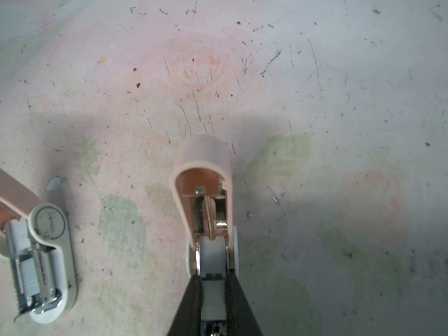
<question>Left or right: which lateral move takes the gripper away from the free stapler seen at (x=39, y=255)?</question>
<answer>Right</answer>
<question>right or left: which way should the staples seen at (x=28, y=272) be moved, in this photo, to come into line with the gripper?</question>
<answer>Right</answer>
<question>Say the robot moves its gripper 4.6 cm forward in the direction it's pointing. Would the fingertips end up past where they'd be level with the free stapler seen at (x=39, y=255)?</question>
<answer>Yes</answer>
